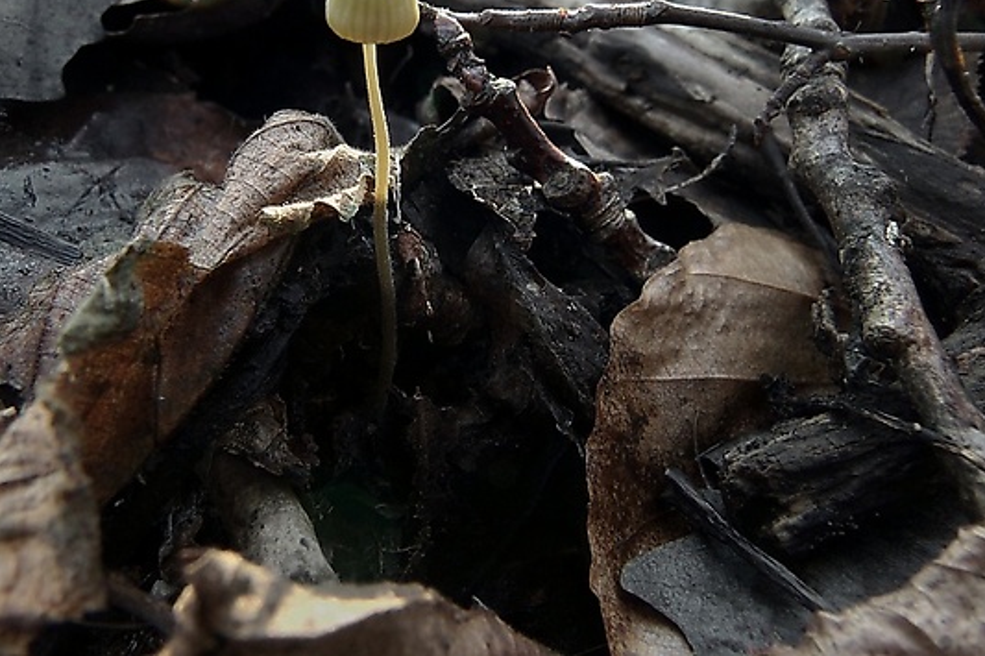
A gripper closing on the bare stick located at (546, 156) needs an opening of about 5mm.
Along the camera's viewing axis, the bare stick located at (546, 156) is 170mm out.
